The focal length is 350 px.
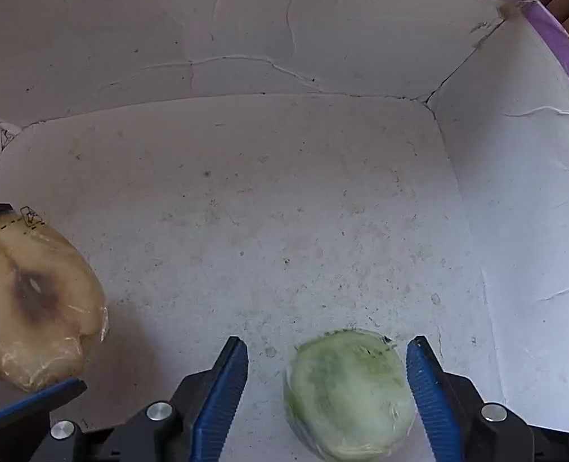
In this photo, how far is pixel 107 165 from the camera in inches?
6.68

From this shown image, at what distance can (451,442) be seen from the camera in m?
0.063

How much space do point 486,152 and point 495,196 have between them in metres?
0.028

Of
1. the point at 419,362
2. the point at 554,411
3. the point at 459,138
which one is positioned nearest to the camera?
the point at 419,362

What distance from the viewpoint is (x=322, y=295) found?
0.169m

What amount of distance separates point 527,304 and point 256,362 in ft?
0.500

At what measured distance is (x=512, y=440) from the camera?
2.09 inches

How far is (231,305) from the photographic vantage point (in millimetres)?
159

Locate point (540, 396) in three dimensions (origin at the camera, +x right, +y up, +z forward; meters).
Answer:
(0.144, -0.093, 0.141)

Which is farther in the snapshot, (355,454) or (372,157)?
(372,157)

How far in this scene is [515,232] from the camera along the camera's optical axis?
0.167 m

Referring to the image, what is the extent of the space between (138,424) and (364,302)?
0.128 metres

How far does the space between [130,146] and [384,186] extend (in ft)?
0.477

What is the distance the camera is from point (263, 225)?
0.175 meters

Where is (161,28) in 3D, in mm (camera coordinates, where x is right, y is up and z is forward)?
(-61, 96, 138)

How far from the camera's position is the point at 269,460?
0.139m

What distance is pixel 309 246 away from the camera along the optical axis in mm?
175

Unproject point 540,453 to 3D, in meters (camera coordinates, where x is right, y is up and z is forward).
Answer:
(0.057, -0.050, 0.050)

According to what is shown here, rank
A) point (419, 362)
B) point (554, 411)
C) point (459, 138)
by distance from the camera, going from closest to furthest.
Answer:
point (419, 362)
point (554, 411)
point (459, 138)

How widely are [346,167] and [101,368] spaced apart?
0.549 feet

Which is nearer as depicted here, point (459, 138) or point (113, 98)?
point (113, 98)

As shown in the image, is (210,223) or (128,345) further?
(210,223)

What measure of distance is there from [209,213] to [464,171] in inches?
6.22
